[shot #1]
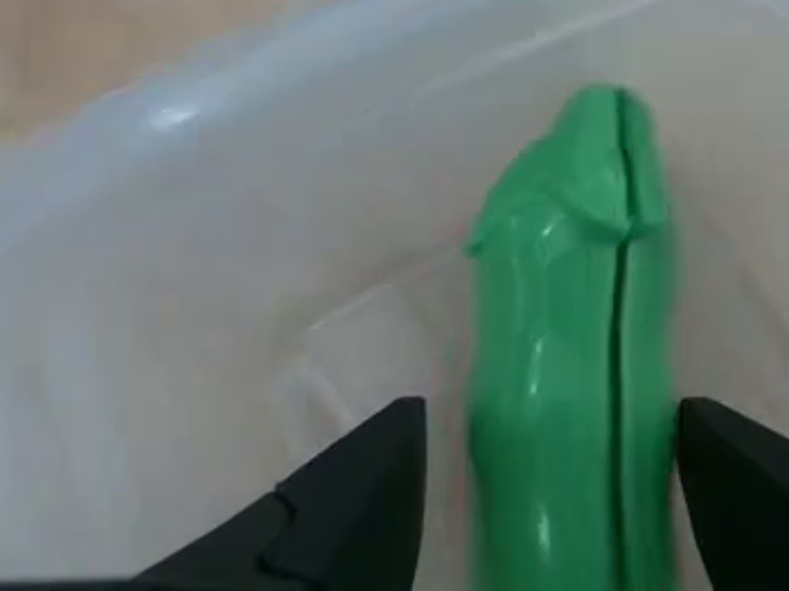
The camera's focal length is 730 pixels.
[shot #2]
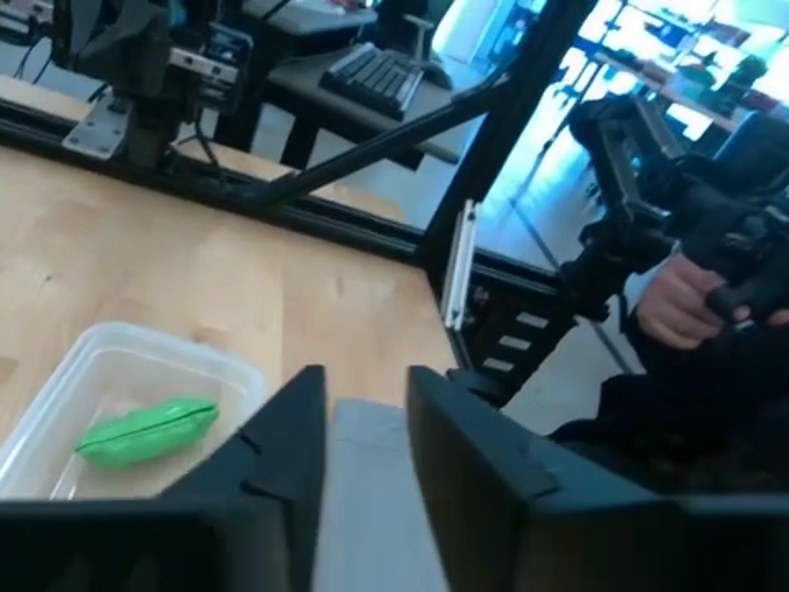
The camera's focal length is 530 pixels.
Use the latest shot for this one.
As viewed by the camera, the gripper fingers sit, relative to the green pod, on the right.
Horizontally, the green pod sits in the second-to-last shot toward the right.
